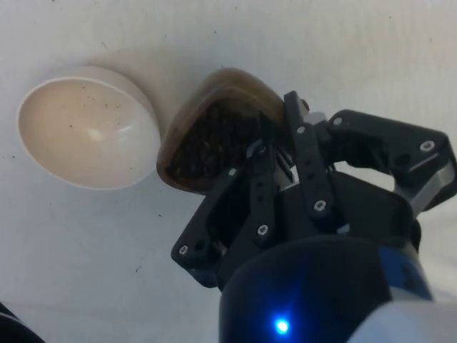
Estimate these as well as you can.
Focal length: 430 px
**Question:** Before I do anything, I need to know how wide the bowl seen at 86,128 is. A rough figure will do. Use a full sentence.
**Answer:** Width-wise, the bowl seen at 86,128 comes in at 0.12 m.

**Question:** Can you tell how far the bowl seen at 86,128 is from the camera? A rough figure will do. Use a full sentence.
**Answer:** The distance between the lens and the bowl seen at 86,128 is 0.42 m.

